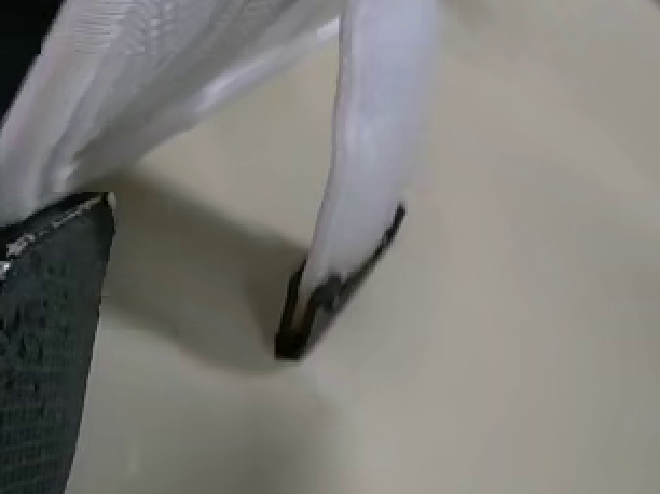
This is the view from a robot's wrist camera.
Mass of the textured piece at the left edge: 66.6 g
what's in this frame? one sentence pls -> A blurry close-up of two pale, strip-like pieces over a plain beige surface, one ending in a black tip, with a dark textured piece at the left edge.
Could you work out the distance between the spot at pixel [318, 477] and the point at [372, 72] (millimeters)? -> 54 millimeters.
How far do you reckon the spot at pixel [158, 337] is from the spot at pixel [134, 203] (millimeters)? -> 18 millimeters.
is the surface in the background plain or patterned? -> Plain
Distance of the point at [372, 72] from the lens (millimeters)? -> 89 millimeters.
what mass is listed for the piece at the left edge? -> 66.6 g
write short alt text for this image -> Whitish strip-like pieces and a dark textured piece above a smooth beige surface.
